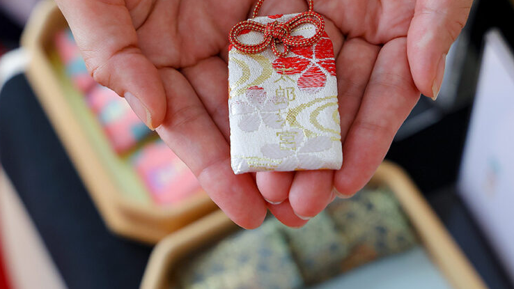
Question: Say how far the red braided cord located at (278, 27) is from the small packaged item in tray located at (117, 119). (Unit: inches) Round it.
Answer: 8 in.

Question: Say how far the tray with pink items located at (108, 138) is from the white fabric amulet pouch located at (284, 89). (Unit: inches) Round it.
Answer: 8 in.

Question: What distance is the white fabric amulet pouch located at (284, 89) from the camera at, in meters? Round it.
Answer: 0.44 m.

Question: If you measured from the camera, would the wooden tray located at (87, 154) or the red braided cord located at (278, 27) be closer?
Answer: The red braided cord.

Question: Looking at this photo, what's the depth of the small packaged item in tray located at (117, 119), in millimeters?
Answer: 611 mm.

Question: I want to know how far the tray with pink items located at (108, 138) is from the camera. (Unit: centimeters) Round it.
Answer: 61 cm.

